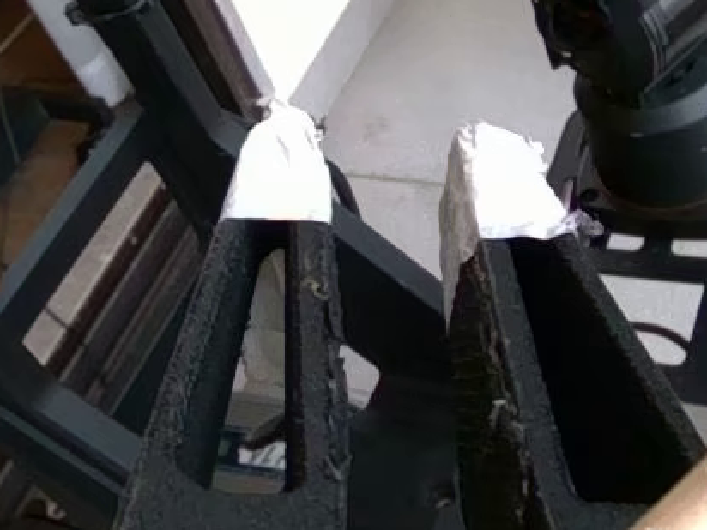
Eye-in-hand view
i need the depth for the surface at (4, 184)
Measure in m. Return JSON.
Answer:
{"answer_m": 1.5}
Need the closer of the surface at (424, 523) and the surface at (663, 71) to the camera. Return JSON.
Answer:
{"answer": "surface at (424, 523)"}
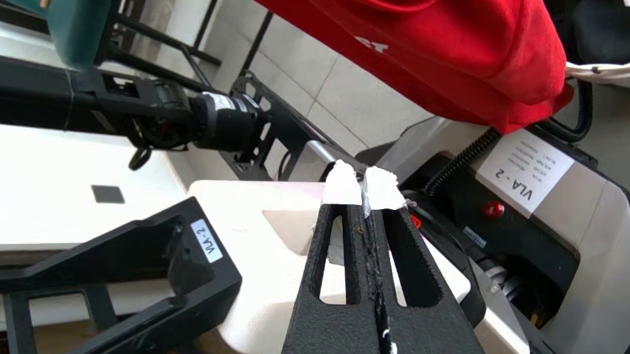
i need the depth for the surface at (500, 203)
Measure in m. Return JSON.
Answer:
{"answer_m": 0.6}
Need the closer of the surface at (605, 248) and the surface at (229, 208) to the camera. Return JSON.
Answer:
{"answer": "surface at (229, 208)"}
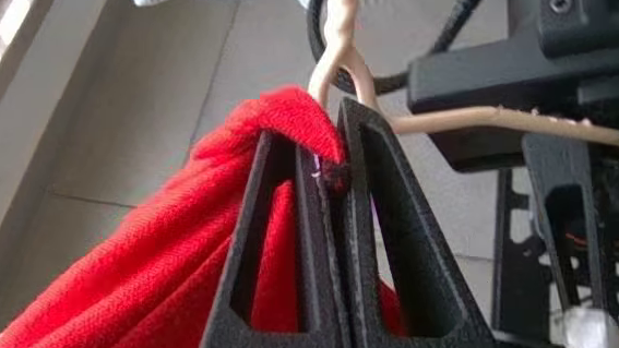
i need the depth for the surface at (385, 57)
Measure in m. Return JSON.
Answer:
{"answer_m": 1.4}
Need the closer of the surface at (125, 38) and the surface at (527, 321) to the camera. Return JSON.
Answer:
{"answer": "surface at (527, 321)"}
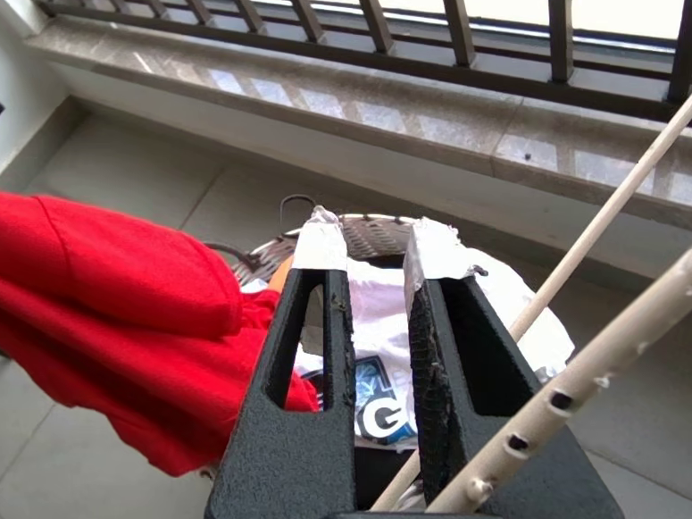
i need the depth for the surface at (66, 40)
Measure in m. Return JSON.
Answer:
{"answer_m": 1.3}
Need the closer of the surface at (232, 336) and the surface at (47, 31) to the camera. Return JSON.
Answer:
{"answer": "surface at (232, 336)"}
